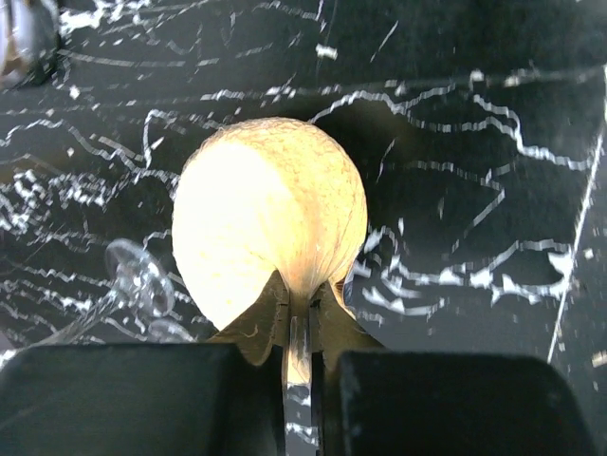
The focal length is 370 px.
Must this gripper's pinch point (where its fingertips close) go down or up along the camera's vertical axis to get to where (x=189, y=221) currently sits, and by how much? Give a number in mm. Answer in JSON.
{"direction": "up", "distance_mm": 23}

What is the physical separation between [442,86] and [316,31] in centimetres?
5.1

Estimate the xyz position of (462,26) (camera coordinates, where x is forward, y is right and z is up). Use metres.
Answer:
(0.116, 0.050, 0.065)

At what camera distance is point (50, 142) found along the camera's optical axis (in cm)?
25.6

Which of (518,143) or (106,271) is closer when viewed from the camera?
(518,143)

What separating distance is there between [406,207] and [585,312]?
0.266ft

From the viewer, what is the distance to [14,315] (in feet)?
1.67

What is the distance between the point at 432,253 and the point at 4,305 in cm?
59.2

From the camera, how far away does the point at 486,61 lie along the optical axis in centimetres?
11.8

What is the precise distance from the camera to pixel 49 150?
0.859ft

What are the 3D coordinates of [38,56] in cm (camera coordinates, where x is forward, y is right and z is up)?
(20.5, -14.9, 9.8)

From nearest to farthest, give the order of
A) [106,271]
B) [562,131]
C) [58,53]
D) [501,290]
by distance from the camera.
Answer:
1. [562,131]
2. [501,290]
3. [58,53]
4. [106,271]

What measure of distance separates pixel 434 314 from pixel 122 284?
23.3cm

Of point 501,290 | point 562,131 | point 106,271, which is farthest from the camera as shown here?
point 106,271

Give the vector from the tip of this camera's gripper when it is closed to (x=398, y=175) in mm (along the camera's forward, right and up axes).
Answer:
(1, 40, 42)

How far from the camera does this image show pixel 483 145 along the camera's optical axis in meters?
0.13

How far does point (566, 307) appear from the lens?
0.15m

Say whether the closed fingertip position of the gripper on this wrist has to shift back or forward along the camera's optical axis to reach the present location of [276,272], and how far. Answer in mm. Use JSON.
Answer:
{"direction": "back", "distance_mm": 20}

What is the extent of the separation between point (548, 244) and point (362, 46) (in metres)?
0.10

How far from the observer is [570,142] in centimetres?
11.8

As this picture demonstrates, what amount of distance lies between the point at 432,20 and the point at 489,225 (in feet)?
0.25

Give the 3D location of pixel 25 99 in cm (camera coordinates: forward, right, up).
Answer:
(24.5, -18.7, 8.8)

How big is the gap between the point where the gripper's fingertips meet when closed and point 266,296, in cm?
4.2

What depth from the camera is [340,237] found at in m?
0.13

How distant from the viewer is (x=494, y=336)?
0.17 metres

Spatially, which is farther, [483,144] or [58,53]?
[58,53]
